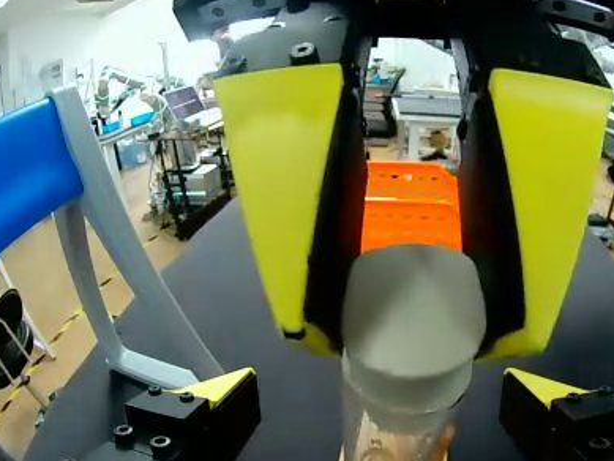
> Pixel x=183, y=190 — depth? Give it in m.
Roughly 2.09 m
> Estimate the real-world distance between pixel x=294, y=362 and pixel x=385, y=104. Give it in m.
Roughly 2.46 m
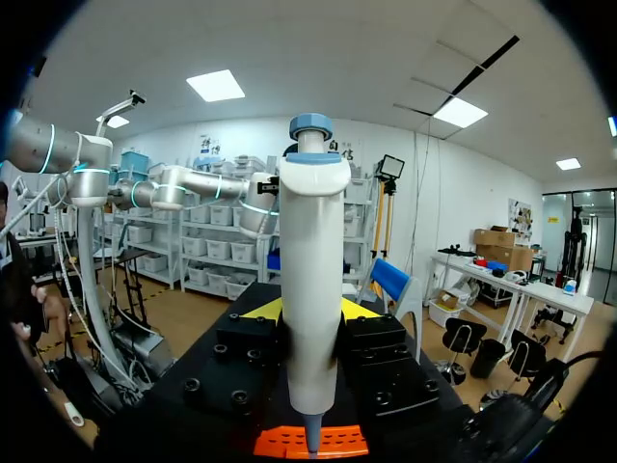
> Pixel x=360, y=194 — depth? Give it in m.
Roughly 2.19 m
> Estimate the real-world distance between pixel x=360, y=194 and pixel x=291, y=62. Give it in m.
Roughly 1.60 m
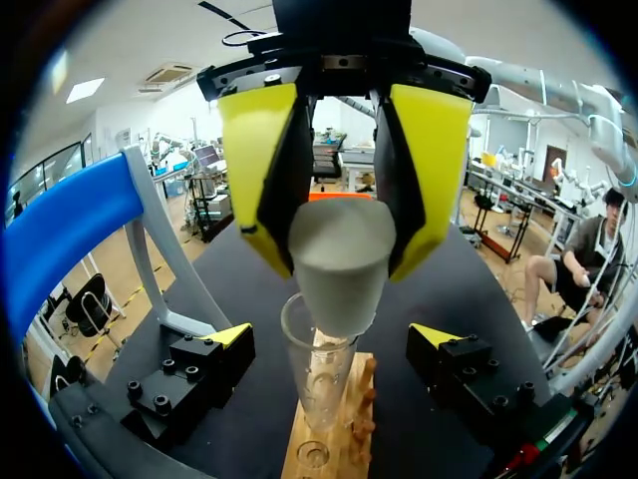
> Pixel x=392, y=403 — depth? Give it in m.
Roughly 0.19 m
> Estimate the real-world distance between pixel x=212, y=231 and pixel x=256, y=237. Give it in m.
Roughly 2.43 m
